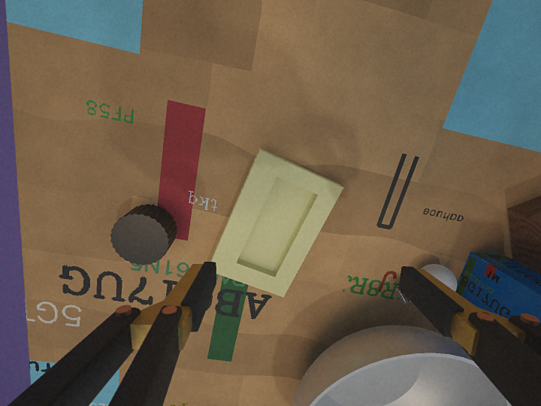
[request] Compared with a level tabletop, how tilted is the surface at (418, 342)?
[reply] ~85°
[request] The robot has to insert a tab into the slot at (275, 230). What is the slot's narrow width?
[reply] ~1.3 inches
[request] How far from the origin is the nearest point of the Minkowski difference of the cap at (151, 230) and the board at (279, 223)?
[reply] ~1.2 inches
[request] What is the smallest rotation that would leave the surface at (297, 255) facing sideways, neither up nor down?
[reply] ~90°
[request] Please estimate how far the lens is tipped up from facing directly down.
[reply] ~18°
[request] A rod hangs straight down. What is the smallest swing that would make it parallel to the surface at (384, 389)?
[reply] ~90°
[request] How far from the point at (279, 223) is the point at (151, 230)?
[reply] ~3.5 inches
